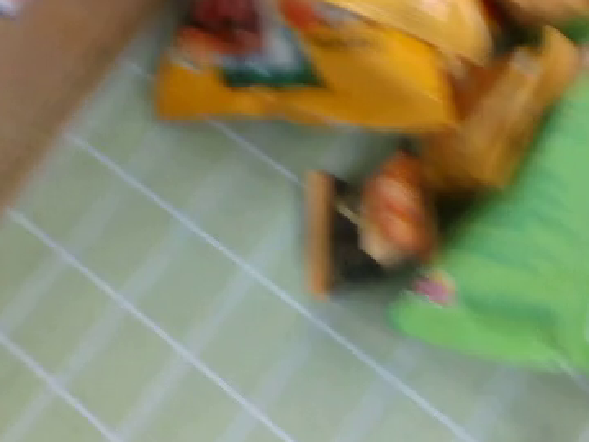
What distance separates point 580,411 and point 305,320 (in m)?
0.125

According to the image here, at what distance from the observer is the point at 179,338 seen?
46.6 centimetres

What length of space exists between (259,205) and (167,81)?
0.246 ft

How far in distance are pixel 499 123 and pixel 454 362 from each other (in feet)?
0.362

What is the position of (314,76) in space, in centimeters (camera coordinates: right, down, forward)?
(0.9, -6.1, 41.4)

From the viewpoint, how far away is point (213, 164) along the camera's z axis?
49.4 cm

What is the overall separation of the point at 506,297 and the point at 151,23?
256 mm

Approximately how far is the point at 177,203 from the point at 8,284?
9.2 cm

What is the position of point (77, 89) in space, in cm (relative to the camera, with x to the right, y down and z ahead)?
(-10.8, -6.6, 49.0)

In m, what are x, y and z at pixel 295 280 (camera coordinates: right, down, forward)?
(0.000, 0.028, 0.465)

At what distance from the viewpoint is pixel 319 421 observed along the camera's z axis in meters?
0.440

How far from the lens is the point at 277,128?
0.495 metres

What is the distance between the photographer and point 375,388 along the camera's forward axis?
1.449 feet

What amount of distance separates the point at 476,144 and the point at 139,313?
0.593ft

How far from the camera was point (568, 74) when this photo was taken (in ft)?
1.311

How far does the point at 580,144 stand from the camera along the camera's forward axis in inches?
14.79

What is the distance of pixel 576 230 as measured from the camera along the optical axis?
0.364 metres

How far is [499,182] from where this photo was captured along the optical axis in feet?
1.292
